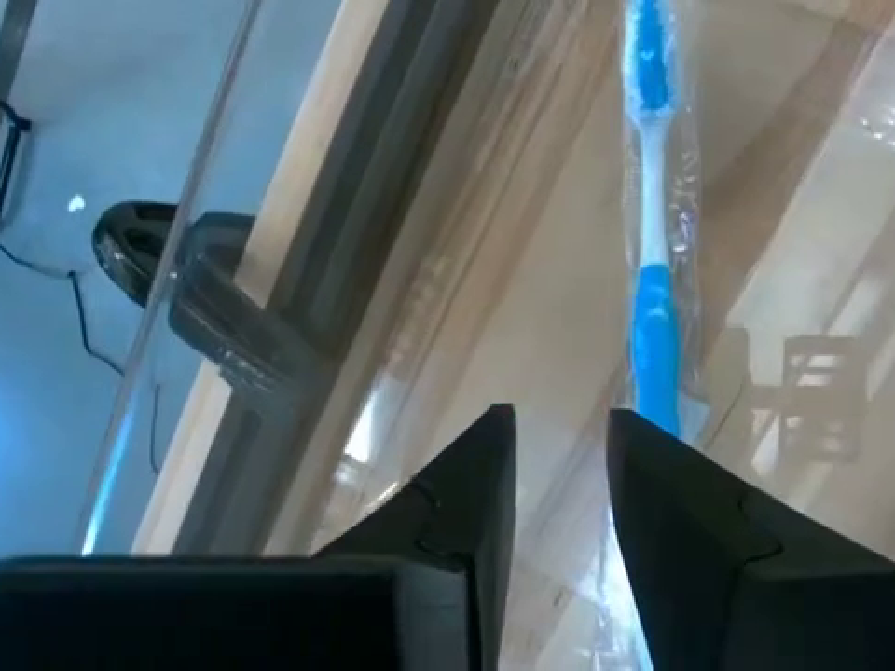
1. What lateral offset separates the toothbrush from the gripper's fingertips (cm)?
right: 2.3
2. Is the gripper going to be short of the toothbrush even after moving 11 cm in the direction it points? Write 1 for yes and 0 for no.
0
